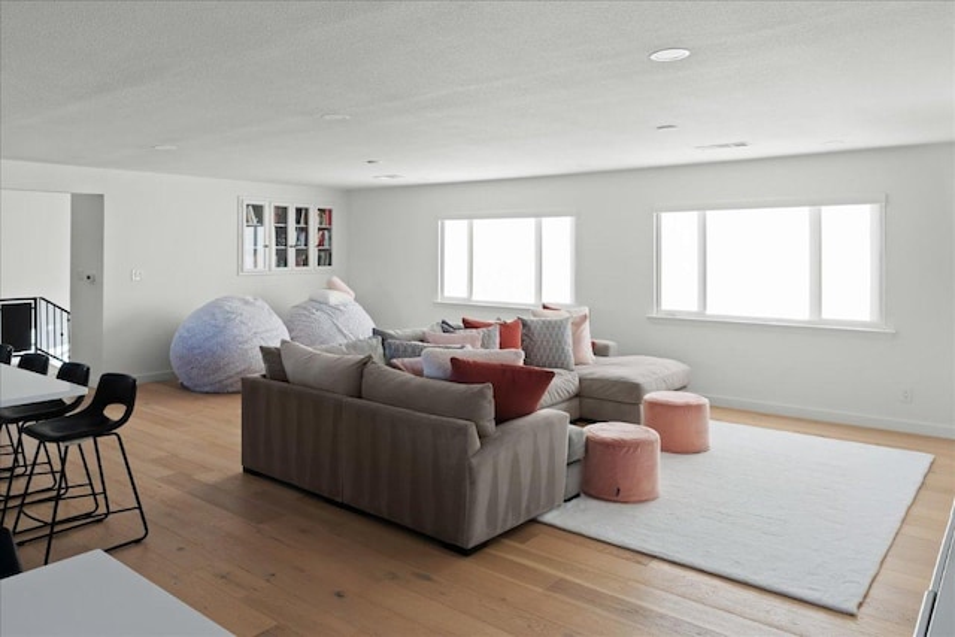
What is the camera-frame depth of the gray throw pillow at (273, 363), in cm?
456.8
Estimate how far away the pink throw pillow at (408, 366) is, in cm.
429.7
